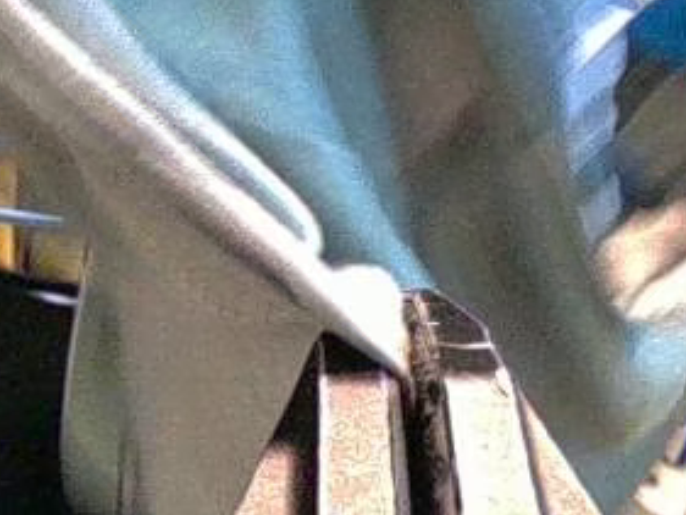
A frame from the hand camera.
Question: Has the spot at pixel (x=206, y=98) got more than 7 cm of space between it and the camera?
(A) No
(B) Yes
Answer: (B) Yes

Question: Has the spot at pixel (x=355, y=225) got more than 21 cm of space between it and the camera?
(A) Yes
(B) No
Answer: (B) No

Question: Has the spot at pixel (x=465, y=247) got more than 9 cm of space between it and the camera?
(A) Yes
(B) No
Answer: (A) Yes

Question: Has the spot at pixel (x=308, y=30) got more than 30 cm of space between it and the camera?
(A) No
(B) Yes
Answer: (A) No

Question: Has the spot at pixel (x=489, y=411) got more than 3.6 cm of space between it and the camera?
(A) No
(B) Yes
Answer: (B) Yes

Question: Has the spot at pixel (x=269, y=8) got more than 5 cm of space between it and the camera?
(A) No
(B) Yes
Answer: (B) Yes

